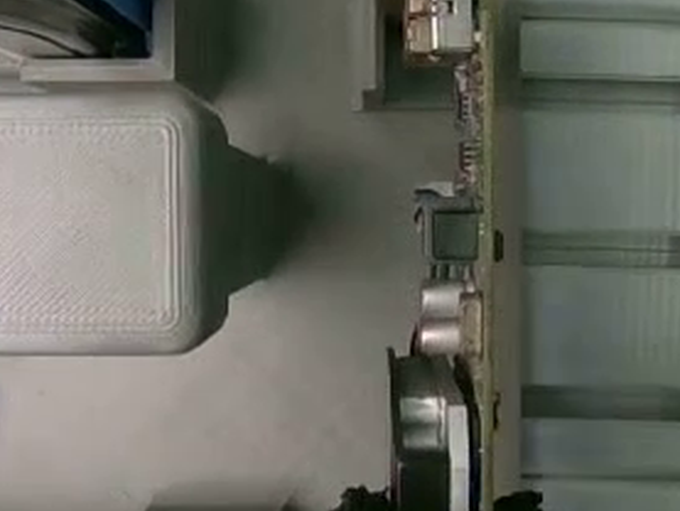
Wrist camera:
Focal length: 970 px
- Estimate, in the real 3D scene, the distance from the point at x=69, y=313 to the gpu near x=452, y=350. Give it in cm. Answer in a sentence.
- The 3D distance between the point at x=69, y=313 and the gpu near x=452, y=350 comes to 7.1 cm.
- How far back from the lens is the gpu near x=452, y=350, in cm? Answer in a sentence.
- Looking through the camera, the gpu near x=452, y=350 is about 15.8 cm away.
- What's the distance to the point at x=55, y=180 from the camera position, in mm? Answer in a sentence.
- The z-distance from the camera to the point at x=55, y=180 is 105 mm.
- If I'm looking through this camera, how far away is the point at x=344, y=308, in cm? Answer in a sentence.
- The range from the camera to the point at x=344, y=308 is 24.7 cm.
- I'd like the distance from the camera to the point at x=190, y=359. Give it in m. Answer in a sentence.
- The depth of the point at x=190, y=359 is 0.249 m.
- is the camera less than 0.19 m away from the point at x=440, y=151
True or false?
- False.
